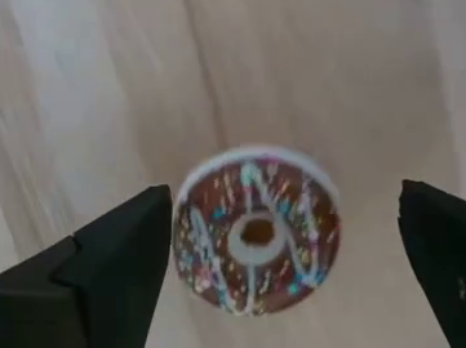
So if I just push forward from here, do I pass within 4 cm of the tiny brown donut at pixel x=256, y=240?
yep
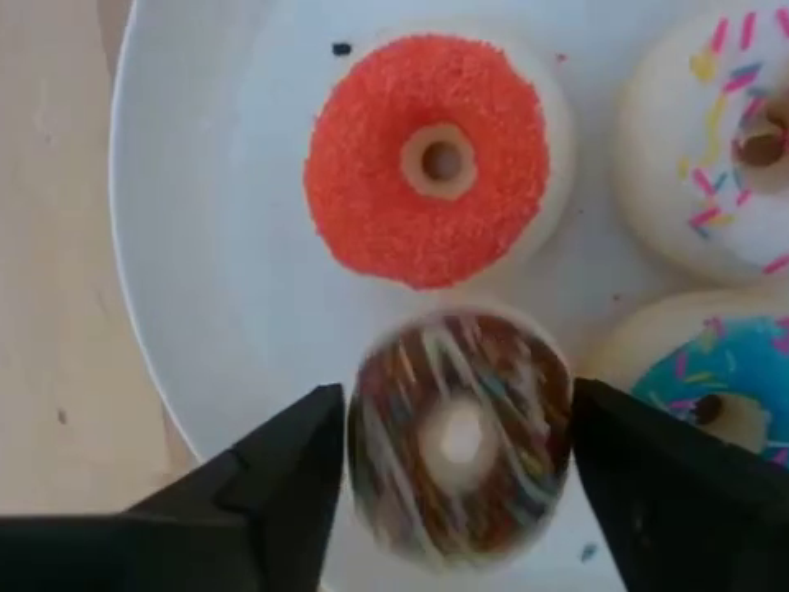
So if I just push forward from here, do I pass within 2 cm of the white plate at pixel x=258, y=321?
nope
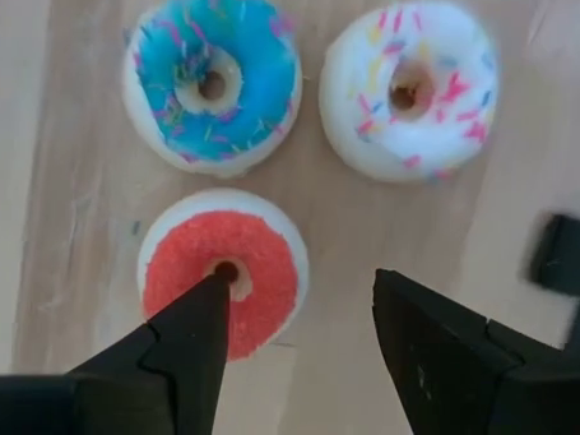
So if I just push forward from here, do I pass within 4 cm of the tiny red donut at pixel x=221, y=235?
yep
